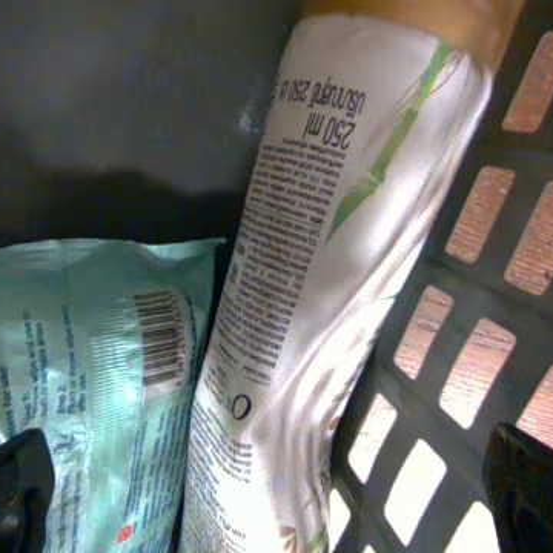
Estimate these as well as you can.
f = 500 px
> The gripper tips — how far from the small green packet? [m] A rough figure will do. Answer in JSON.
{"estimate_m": 0.06}
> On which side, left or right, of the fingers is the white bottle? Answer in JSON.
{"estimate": "right"}
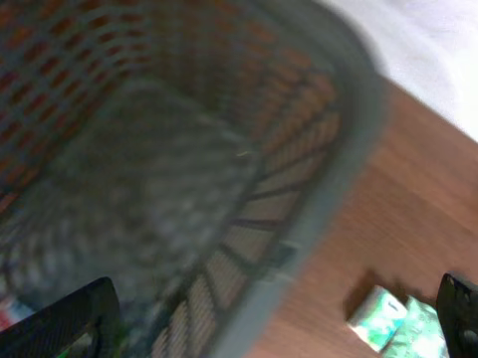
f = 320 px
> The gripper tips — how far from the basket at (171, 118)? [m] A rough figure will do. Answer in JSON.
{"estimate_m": 0.39}
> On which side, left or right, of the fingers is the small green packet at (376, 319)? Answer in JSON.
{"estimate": "right"}
